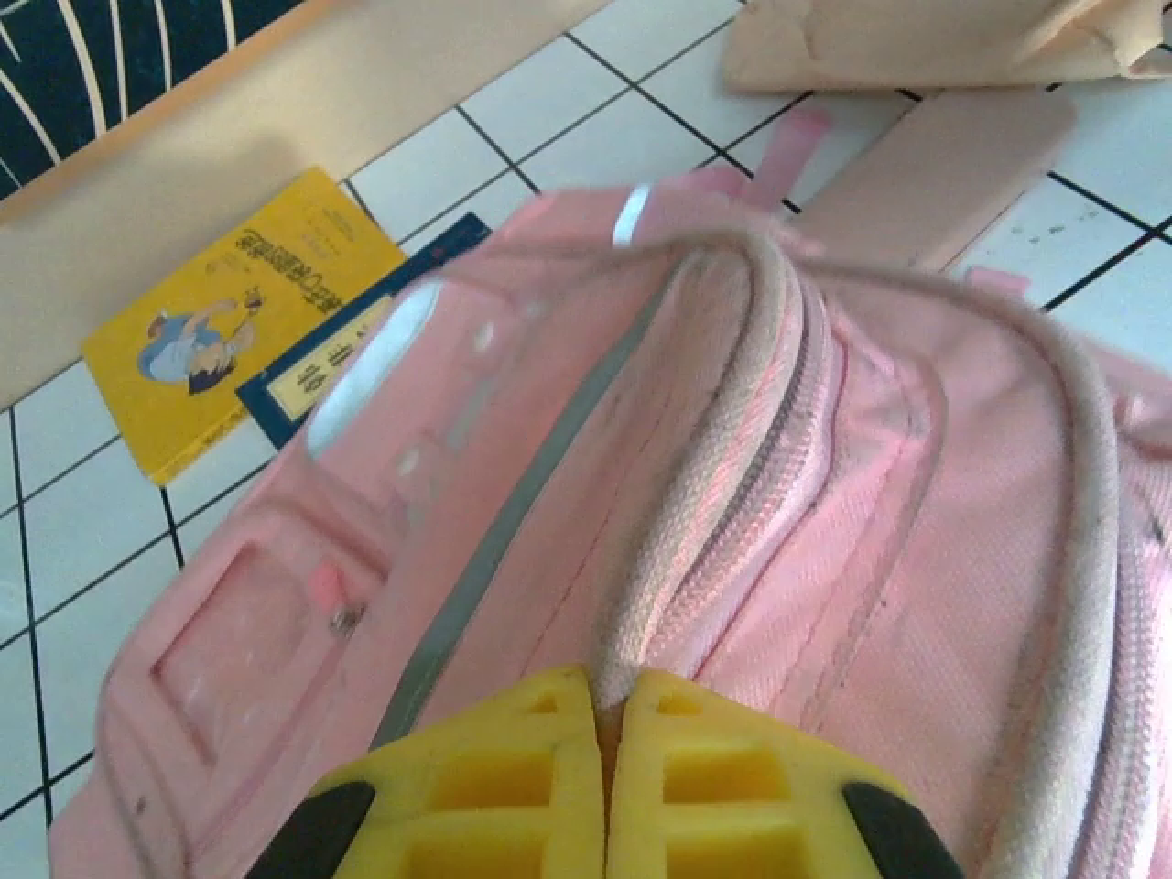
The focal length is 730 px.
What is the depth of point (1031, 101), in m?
0.35
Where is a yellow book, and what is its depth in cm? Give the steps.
Position in the image: (173, 358)
Opposite edges: (115, 420), (362, 213)
Span in pixels = sqrt((362 - 115)^2 + (420 - 213)^2) = 322 px
Real span: about 20.8 cm
Depth = focal length * real span / span in pixels = 730 * 20.8 / 322 = 47.2 cm
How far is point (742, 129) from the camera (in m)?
0.44
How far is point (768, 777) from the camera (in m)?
0.07
